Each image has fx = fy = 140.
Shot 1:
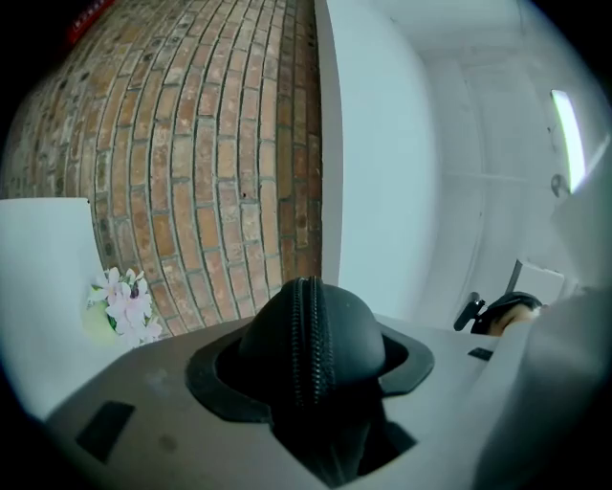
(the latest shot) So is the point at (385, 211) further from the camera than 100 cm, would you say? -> Nope
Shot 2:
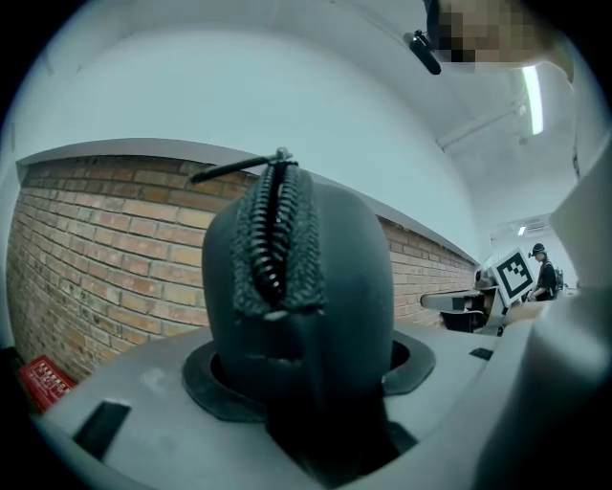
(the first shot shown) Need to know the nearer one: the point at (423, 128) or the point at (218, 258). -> point at (218, 258)
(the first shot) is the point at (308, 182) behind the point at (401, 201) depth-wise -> Nope
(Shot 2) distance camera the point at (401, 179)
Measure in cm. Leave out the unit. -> 59.5
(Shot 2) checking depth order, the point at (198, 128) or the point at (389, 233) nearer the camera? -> point at (198, 128)
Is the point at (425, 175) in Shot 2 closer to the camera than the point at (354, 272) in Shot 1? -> Nope
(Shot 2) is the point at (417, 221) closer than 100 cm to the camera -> Yep
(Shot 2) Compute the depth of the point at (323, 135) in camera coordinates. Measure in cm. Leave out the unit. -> 43.8
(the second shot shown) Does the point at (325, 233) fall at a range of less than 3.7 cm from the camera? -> Nope
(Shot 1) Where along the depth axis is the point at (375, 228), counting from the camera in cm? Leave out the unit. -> 51.8
